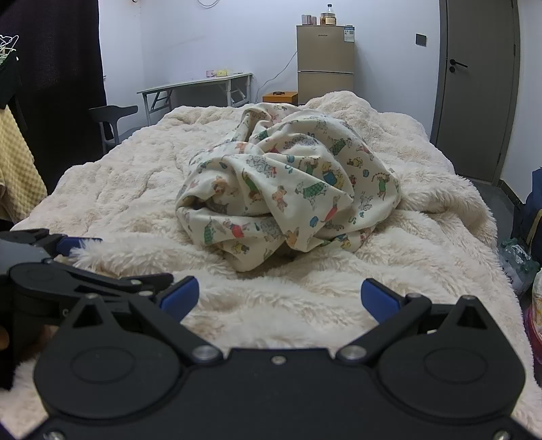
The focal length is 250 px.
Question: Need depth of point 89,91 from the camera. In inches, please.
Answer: 56.4 in

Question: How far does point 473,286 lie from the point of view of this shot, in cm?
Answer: 18.3 cm

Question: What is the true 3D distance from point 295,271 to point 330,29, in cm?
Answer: 164.0 cm

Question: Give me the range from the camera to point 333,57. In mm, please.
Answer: 1328 mm

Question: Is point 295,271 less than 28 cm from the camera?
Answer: yes

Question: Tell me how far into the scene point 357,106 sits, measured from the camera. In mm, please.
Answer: 694 mm

